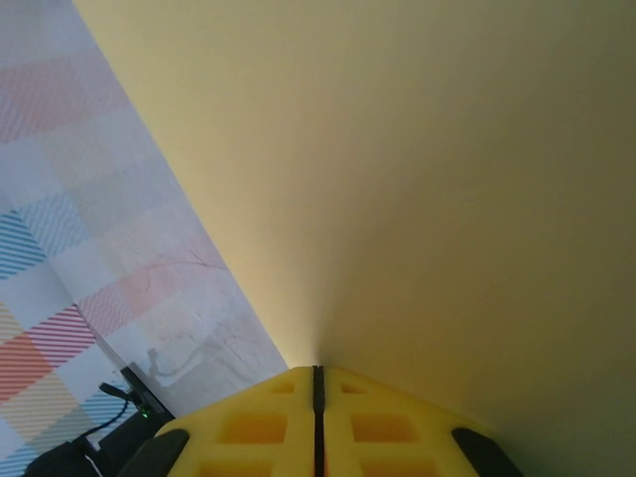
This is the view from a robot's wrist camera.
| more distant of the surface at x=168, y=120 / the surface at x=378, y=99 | surface at x=168, y=120 |
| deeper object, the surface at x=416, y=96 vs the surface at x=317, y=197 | surface at x=317, y=197 |
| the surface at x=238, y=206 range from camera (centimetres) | 8.4 |
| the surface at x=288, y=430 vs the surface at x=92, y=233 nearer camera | surface at x=288, y=430 |
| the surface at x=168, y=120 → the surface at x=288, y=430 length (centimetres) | 6.9 |
